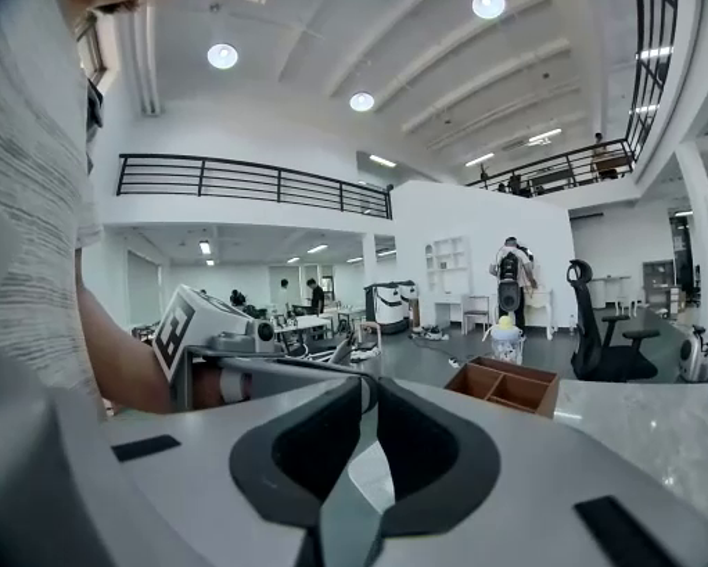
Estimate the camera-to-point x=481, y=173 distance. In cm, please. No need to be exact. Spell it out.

four hundred seventy-seven centimetres

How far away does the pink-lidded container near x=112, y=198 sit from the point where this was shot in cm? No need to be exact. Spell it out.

pink-lidded container not found

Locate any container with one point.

x=503, y=386

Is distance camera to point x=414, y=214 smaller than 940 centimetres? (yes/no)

yes

